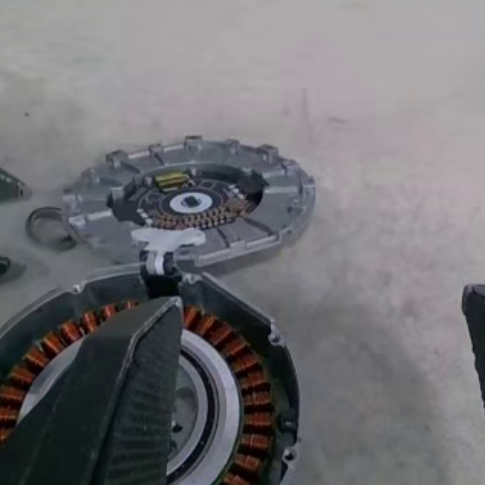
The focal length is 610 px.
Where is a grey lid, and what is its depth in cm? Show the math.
Position in the image: (231, 190)
Edge pixels: (67, 191), (311, 212)
Span in the image = √((311 - 67)² + (212 - 191)²) = 245 px
Actual span ≈ 9.2 cm
Distance = focal length × actual span / span in the image = 610 × 9.2 / 245 = 22.9 cm
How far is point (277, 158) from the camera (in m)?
0.246
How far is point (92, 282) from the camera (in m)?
0.187
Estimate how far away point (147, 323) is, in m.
0.087
